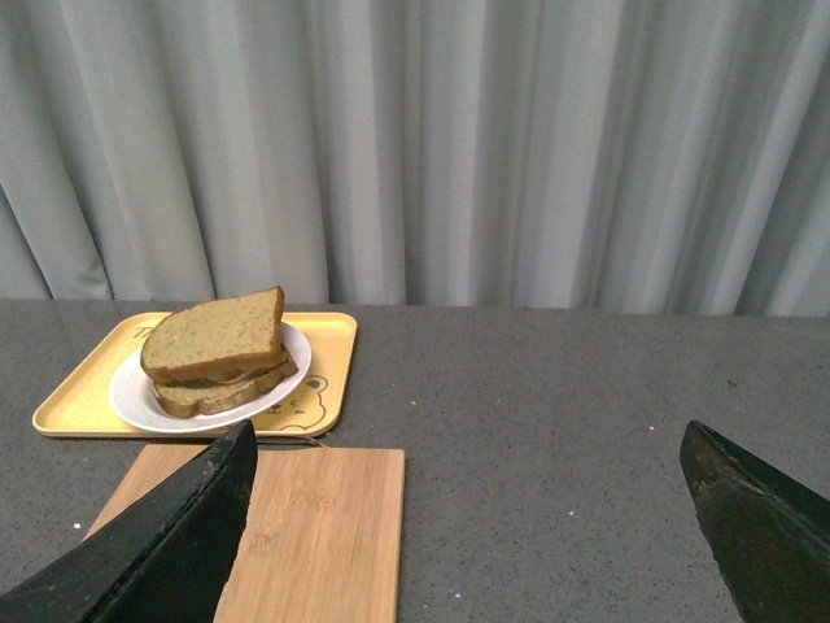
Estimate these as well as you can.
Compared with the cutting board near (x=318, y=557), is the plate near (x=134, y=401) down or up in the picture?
up
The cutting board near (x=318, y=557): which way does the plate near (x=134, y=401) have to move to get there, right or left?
right
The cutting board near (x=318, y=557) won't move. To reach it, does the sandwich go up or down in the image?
down
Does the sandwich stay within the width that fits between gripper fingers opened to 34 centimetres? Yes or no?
yes
